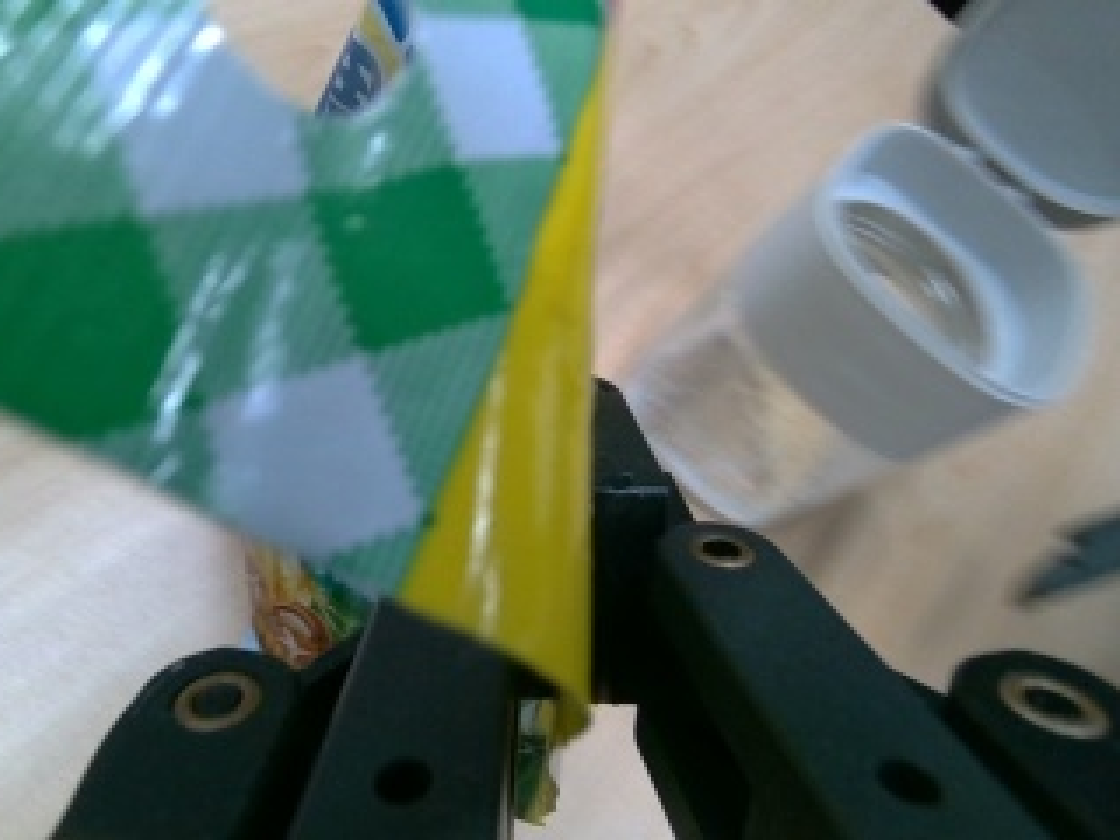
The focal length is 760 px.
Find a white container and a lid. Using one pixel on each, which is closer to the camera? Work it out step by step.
White container: pixel (890, 330), depth: about 17.1 cm
Lid: pixel (1069, 75), depth: about 19.3 cm
Comparison: 17.1 < 19.3
Closer to the camera: white container
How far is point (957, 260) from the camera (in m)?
0.217
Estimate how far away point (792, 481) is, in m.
0.224
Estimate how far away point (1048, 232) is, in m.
0.203
